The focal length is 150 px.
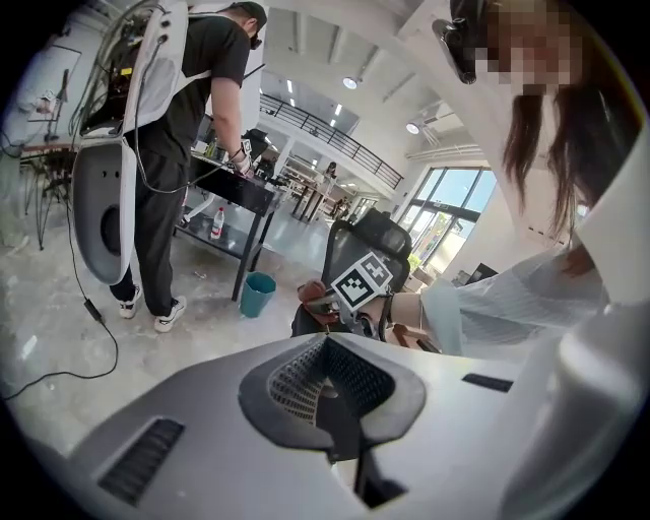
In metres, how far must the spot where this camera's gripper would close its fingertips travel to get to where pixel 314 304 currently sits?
0.26

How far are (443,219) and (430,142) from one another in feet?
11.00

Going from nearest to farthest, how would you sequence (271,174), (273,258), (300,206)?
1. (273,258)
2. (300,206)
3. (271,174)

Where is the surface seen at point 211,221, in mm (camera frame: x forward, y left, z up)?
(1170, 1006, 338)

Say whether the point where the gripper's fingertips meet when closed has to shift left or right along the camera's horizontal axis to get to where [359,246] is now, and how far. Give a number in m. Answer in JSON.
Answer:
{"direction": "right", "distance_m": 0.163}

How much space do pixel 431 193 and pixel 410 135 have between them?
275.9 cm

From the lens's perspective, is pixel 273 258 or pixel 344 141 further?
pixel 344 141

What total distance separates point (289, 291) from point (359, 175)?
236.75 inches

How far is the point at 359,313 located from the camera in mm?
298

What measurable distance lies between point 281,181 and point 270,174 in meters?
0.51

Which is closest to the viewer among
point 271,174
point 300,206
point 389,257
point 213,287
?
point 389,257

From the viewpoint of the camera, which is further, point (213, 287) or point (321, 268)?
point (321, 268)

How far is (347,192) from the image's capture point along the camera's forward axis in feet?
21.91

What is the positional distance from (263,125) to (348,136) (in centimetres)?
336.6

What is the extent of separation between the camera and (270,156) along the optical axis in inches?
213.14

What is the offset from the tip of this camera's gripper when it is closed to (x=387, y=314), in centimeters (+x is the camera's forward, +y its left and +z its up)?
(17.2, -11.6, -5.5)

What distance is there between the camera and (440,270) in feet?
12.44

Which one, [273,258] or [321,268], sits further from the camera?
[321,268]

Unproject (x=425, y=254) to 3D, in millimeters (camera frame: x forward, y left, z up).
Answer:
(4421, -3222, 170)

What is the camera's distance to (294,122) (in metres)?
4.83

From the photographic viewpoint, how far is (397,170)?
5851mm

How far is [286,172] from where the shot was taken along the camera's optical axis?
5413 millimetres

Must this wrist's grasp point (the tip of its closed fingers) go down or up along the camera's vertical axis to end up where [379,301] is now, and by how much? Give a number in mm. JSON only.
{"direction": "down", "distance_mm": 28}

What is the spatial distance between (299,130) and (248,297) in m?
6.54

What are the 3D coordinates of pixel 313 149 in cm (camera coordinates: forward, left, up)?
(525.4, 44.3, 431.2)

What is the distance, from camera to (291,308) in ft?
4.68

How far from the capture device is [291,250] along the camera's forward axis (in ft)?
5.83
